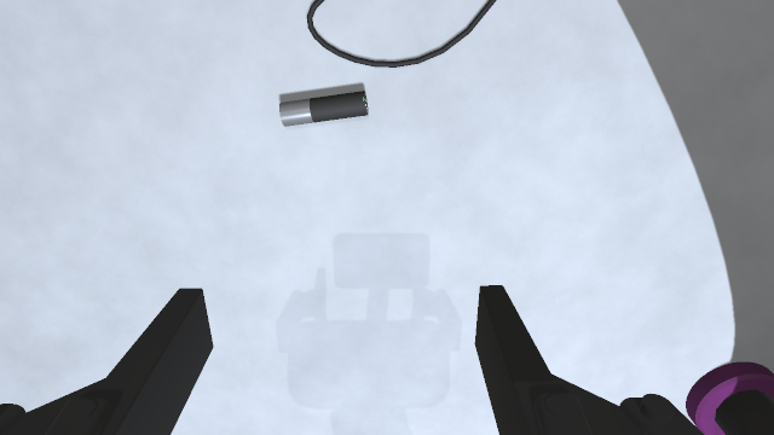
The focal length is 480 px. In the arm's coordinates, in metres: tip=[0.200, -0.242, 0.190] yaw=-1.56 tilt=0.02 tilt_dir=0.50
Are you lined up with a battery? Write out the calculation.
Battery: pixel (323, 109)
Where the gripper would land: (373, 103)
Gap right in the image ≈ -0.036 m
Gap up in the image ≈ -0.001 m
Image right, in the arm's axes = (cos(yaw), sin(yaw)) = (cos(-1.56), sin(-1.56)) = (0.011, -1.000)
Image up, in the arm's axes = (-sin(yaw), cos(yaw)) = (1.000, 0.011)
Move = gap right × image right + gap up × image up = -0.036 × (0.011, -1.000) + (-0.001) × (1.000, 0.011) = (-0.001, 0.036) m
Goal = tip + move = (0.200, -0.242) + (-0.001, 0.036) = (0.199, -0.206) m
Length of the move = √((-0.001)² + 0.036²) = 0.036 m
Lined up (within 0.02 m)? 0.036 ≥ 0.02, so no
